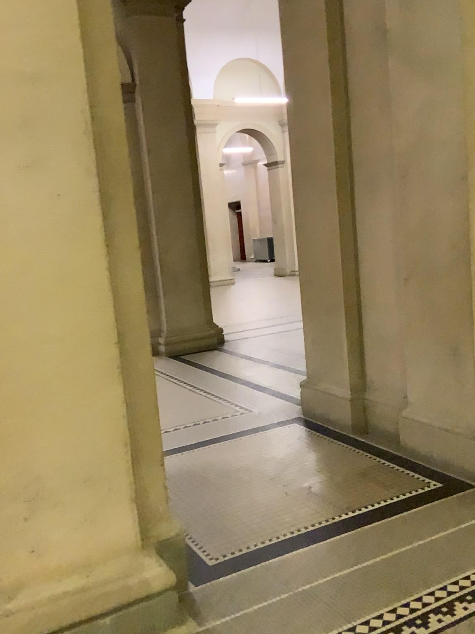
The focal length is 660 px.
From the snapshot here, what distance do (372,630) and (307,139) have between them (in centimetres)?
315

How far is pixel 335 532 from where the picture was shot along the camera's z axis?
2998 mm

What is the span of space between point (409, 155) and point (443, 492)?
71.5 inches

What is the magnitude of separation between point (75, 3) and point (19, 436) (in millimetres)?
1476

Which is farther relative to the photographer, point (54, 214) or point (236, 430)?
point (236, 430)

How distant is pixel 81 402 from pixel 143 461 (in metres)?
0.39

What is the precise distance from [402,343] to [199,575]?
1915 millimetres

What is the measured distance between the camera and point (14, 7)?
208 cm

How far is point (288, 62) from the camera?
450 centimetres

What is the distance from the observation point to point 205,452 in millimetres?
4214

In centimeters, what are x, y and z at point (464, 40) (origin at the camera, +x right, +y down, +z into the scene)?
(111, -134, 318)

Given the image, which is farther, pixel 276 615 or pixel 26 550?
pixel 276 615

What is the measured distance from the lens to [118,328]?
2338 mm

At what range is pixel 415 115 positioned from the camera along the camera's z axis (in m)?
3.52

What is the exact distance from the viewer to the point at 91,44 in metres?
2.33

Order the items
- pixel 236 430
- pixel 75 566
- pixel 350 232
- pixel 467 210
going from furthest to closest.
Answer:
pixel 236 430, pixel 350 232, pixel 467 210, pixel 75 566

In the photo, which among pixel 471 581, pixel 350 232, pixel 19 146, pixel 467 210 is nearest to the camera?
pixel 19 146

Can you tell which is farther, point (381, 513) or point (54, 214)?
point (381, 513)

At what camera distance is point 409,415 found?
3.93 meters

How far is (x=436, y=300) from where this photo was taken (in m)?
3.56

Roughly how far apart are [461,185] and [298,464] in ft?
5.98

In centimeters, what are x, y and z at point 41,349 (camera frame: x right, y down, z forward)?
(-66, 11, 222)

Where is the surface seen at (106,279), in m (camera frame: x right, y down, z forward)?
(-0.46, -0.13, 2.32)
